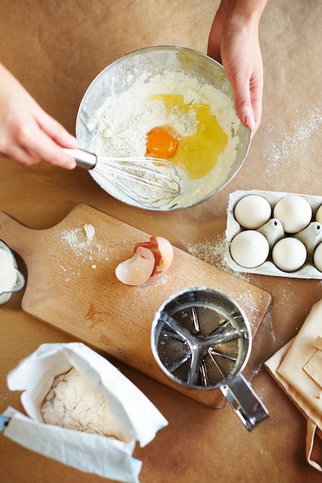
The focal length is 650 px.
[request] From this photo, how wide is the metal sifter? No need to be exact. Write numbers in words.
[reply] Four inches
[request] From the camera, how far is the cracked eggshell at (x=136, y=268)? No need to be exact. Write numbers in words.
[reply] Twenty-nine inches
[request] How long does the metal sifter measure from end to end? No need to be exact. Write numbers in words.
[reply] Seven inches
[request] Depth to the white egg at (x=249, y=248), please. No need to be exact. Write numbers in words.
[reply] Twenty-eight inches
